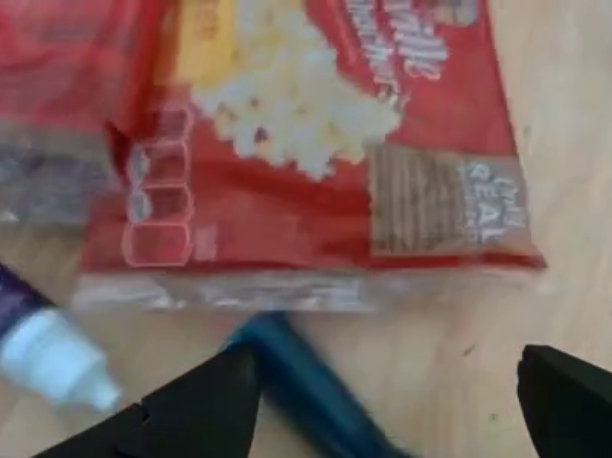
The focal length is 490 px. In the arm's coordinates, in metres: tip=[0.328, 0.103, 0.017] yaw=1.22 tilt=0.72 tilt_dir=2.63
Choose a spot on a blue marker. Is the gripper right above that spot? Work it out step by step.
Blue marker: at (329, 434)
Spot straight below the gripper: (365, 376)
Gap right in the picture: about -0.011 m
Gap up in the picture: about -0.015 m
Picture right, in the arm's axes = (cos(yaw), sin(yaw)) = (cos(1.22), sin(1.22)) = (0.344, 0.939)
Picture up, in the arm's axes = (-sin(yaw), cos(yaw)) = (-0.939, 0.344)
Move = gap right * picture right + gap up * picture up = -0.011 * (0.344, 0.939) + (-0.015) * (-0.939, 0.344) = (0.010, -0.015) m
Goal = tip + move = (0.328, 0.103) + (0.010, -0.015) = (0.338, 0.088) m
Length of the move = sqrt(0.010^2 + (-0.015)^2) = 0.018 m
Lined up (within 0.02 m)? 0.018 < 0.02, so yes
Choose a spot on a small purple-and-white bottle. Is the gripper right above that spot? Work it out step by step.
Small purple-and-white bottle: at (9, 329)
Spot straight below the gripper: (365, 376)
Gap right in the picture: about -0.082 m
Gap up in the picture: about 0.005 m
Picture right, in the arm's axes = (cos(yaw), sin(yaw)) = (cos(1.22), sin(1.22)) = (0.344, 0.939)
Picture up, in the arm's axes = (-sin(yaw), cos(yaw)) = (-0.939, 0.344)
Move = gap right * picture right + gap up * picture up = -0.082 * (0.344, 0.939) + 0.005 * (-0.939, 0.344) = (-0.033, -0.075) m
Goal = tip + move = (0.328, 0.103) + (-0.033, -0.075) = (0.295, 0.028) m
Length of the move = sqrt((-0.033)^2 + (-0.075)^2) = 0.082 m
Lined up (within 0.02 m)? 0.082 >= 0.02, so no
